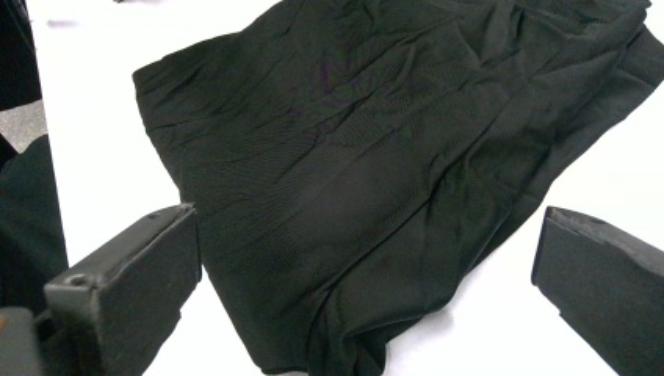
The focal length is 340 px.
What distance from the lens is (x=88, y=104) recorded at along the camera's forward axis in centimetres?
22.7

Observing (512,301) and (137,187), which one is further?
(137,187)

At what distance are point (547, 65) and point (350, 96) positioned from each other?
0.326 feet

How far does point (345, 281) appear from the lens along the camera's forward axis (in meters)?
0.13

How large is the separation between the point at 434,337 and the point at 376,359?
0.02 metres

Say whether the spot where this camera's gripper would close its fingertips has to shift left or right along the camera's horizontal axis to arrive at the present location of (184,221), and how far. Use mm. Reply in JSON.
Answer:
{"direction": "left", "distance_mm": 43}

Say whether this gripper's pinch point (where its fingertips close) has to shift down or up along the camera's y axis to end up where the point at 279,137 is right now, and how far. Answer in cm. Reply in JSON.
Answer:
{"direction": "up", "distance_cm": 3.3}

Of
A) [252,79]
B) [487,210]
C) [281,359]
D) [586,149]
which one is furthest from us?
[252,79]

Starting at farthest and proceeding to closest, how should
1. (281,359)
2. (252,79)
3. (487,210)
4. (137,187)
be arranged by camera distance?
1. (252,79)
2. (137,187)
3. (487,210)
4. (281,359)

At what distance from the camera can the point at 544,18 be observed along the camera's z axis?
191 millimetres

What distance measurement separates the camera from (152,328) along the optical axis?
2.67 inches

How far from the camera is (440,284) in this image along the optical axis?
12.4 centimetres

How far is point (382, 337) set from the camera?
123mm

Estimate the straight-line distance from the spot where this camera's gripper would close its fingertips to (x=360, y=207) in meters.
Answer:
0.04

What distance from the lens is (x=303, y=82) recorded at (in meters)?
0.20

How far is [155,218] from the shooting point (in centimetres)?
7.7

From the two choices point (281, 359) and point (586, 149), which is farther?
point (586, 149)

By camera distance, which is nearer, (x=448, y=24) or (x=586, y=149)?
(x=586, y=149)

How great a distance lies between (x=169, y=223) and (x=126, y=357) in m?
0.03

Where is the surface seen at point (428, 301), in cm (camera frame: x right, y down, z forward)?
(3.4, 4.0, 12.1)

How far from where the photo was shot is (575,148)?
15.7 cm

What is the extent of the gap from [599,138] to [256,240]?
16.8 centimetres

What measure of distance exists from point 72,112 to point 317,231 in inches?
7.78

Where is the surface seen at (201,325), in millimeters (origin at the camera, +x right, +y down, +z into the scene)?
(-53, 56, 138)

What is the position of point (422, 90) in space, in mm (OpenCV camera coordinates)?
(47, -51, 176)

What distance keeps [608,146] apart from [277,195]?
159 mm

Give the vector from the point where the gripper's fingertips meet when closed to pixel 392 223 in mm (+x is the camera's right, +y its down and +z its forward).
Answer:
(16, 8, 29)
